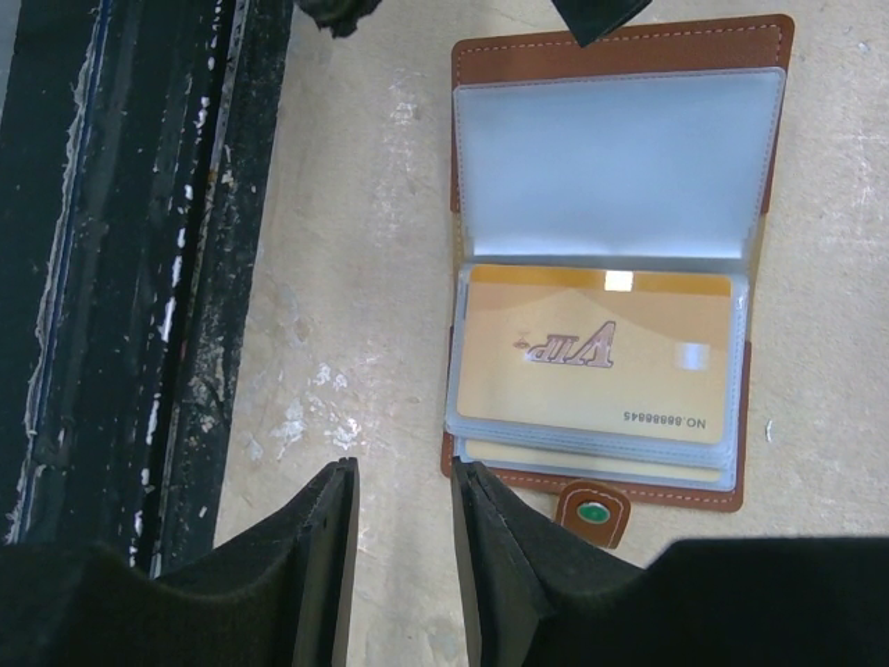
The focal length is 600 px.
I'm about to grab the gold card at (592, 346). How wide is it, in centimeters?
5.4
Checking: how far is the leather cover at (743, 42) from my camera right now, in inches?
6.9
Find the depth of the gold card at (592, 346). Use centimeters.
20.3
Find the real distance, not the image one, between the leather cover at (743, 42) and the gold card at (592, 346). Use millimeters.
101
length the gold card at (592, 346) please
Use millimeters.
86
